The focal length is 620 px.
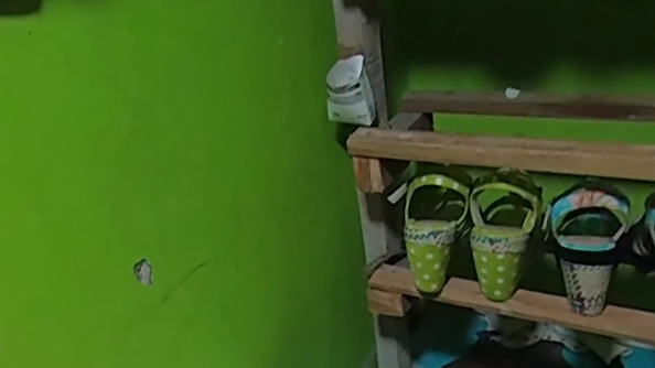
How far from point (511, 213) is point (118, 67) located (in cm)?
54.1

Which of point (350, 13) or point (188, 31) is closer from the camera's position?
point (188, 31)

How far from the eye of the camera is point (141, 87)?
56.7 cm

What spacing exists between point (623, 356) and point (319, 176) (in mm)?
533

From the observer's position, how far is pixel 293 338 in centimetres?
84.8

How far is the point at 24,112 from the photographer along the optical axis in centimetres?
45.5

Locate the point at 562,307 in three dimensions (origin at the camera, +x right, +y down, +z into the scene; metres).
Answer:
(0.261, 0.137, 0.685)

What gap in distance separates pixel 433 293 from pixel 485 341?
33.0 cm

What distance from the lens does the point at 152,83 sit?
575 millimetres

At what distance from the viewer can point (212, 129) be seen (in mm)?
664

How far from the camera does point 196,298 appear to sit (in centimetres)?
64.0

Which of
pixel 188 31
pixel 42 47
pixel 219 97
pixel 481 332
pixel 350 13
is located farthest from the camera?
pixel 481 332

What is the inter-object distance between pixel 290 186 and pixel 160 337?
0.27 m

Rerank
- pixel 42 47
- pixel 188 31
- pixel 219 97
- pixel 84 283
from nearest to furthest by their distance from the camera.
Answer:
pixel 42 47, pixel 84 283, pixel 188 31, pixel 219 97

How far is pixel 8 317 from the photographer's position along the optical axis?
1.521 feet

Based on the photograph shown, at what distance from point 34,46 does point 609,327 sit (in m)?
0.62

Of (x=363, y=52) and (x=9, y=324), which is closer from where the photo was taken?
(x=9, y=324)

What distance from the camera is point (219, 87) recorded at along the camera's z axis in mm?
668

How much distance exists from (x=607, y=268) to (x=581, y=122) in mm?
210

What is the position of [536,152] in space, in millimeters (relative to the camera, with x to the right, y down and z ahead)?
(213, -32, 631)

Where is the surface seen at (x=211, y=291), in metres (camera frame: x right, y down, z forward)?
(-0.125, 0.116, 0.665)

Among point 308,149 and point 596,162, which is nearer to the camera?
point 596,162

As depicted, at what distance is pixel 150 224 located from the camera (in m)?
0.58
